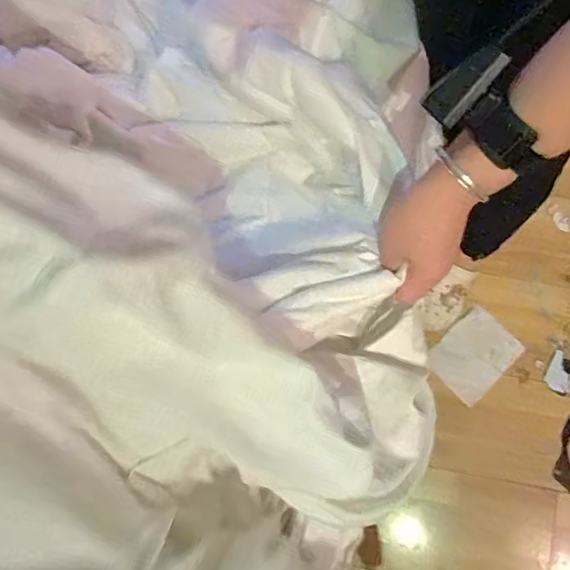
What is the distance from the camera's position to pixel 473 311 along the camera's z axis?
1104mm

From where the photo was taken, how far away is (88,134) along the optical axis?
0.568 metres

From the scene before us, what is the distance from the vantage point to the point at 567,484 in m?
1.024

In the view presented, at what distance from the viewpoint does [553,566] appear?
39.80 inches

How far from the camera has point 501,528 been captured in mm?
1148

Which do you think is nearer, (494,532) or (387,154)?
(387,154)

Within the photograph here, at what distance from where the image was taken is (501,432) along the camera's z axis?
105.5 cm

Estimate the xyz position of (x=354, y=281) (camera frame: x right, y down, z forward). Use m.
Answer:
(0.063, -0.004, 0.459)

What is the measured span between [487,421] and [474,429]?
0.106ft

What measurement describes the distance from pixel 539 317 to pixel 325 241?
2.542 ft

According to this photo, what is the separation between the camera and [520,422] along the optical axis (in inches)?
41.17

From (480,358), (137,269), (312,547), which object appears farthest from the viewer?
(480,358)

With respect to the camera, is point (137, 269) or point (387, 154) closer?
point (137, 269)

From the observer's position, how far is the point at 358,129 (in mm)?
457

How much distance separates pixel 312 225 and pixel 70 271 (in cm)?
25.0

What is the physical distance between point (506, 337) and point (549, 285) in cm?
14.9

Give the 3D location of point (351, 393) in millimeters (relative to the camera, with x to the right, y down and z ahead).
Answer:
(63, 95, 479)

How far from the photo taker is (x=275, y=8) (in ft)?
1.648

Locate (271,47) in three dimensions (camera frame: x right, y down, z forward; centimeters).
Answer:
(-1.0, -21.1, 46.8)

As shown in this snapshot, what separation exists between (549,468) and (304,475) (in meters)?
0.817

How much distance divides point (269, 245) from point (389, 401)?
193mm

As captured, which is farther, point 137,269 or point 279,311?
point 279,311

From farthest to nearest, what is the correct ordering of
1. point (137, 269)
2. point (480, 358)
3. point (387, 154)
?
point (480, 358), point (387, 154), point (137, 269)
